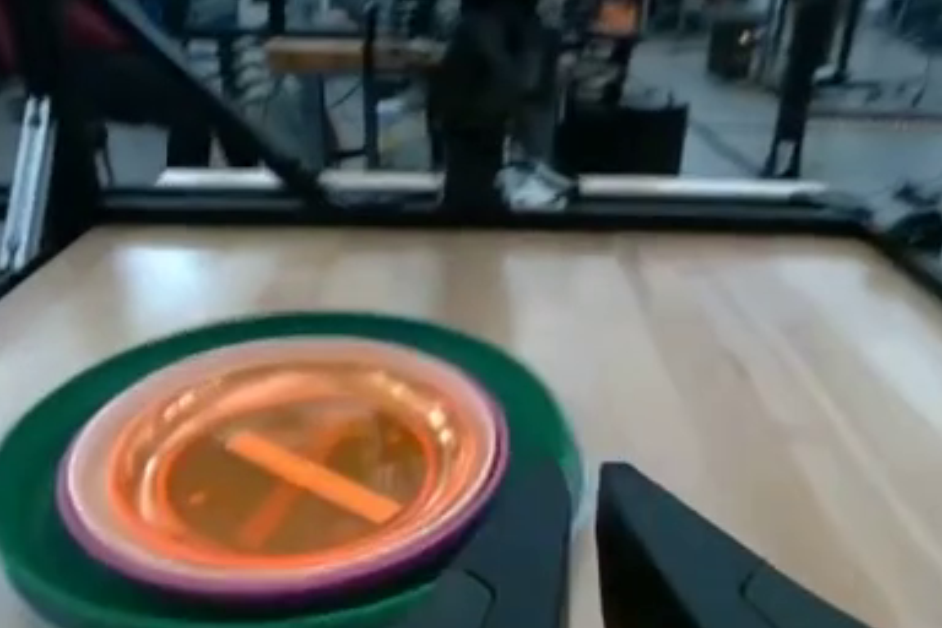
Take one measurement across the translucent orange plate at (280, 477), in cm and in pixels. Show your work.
Actual size: about 18.1 cm
Opposite edges: (62, 471), (501, 471)
Size in pixels = 501 - 62 = 439 px
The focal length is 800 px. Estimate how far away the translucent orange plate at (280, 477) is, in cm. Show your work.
Depth = focal length * actual size / size in pixels = 800 * 18.1 / 439 = 33.0 cm
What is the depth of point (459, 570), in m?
0.075
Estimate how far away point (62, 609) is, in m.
0.270
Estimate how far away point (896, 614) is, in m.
0.321
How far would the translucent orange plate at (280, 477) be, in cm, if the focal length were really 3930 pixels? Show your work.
Depth = focal length * actual size / size in pixels = 3930 * 18.1 / 439 = 162.0 cm
